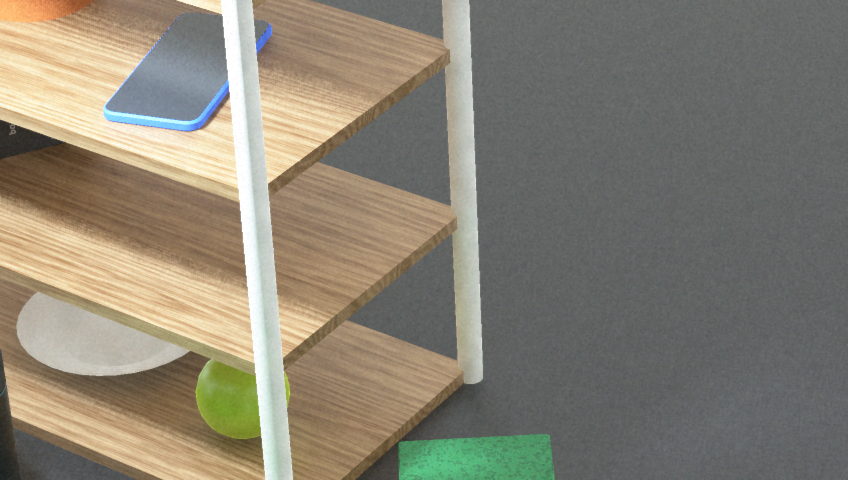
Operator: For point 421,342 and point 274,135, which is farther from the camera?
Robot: point 421,342
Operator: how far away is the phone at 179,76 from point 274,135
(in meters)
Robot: 0.10 metres
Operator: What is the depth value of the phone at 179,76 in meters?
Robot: 1.99 metres
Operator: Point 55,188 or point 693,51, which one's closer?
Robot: point 55,188
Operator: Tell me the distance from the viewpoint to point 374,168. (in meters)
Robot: 2.47 metres
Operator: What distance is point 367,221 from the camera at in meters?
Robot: 2.10 metres
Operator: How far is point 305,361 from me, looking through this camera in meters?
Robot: 2.20 metres
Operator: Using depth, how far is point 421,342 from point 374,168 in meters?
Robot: 0.28 metres
